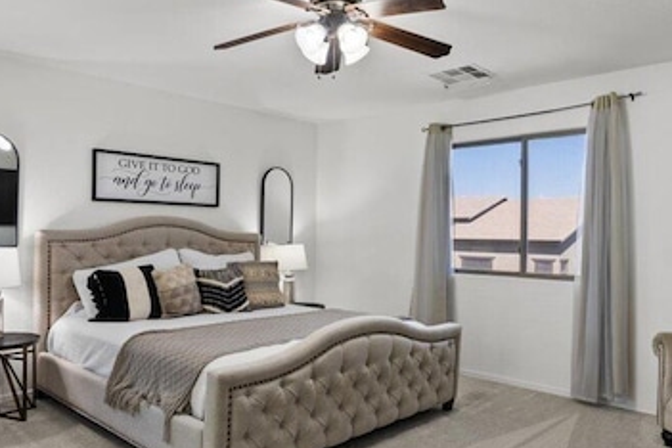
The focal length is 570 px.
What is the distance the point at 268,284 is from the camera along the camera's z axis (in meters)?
4.62

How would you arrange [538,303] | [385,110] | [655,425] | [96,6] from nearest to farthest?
[96,6], [655,425], [538,303], [385,110]

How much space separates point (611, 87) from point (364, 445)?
10.4 feet

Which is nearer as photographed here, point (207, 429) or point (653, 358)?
point (207, 429)

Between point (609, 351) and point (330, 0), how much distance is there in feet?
10.5

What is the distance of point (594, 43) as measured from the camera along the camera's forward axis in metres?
3.73

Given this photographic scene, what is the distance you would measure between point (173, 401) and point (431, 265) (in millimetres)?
2999

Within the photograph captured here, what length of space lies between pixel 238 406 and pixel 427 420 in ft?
5.63

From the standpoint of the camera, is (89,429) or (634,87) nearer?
(89,429)

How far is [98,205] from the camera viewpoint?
14.4ft

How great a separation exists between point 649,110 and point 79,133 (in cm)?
421

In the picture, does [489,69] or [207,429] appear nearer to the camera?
[207,429]

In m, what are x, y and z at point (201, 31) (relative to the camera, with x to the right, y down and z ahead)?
(-0.83, -1.17, 3.43)

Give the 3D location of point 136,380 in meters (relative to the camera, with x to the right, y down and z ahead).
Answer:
(-1.08, 0.84, 2.96)

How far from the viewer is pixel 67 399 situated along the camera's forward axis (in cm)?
355

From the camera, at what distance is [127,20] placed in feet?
10.6

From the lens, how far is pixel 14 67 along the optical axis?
154 inches

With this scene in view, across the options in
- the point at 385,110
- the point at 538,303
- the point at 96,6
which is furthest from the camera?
the point at 385,110

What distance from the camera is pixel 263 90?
4.85 metres

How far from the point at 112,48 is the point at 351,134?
9.35 feet

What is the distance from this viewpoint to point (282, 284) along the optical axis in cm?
550

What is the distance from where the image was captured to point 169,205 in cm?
486

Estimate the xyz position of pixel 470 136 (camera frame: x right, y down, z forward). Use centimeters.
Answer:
(117, -77, 518)
